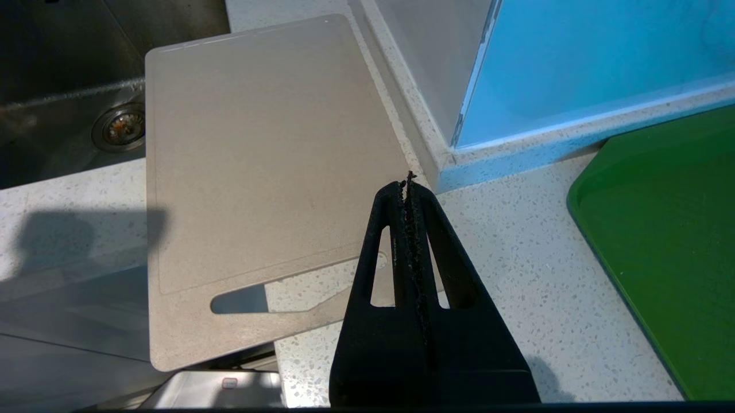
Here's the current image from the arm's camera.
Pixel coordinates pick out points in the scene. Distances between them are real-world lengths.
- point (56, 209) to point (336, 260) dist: 0.27 m
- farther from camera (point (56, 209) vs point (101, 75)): Point (101, 75)
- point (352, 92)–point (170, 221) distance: 0.23 m
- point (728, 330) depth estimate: 0.29 m
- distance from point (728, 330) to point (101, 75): 0.94 m
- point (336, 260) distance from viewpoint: 0.32 m
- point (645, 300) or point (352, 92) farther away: Point (352, 92)
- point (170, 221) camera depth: 0.34 m
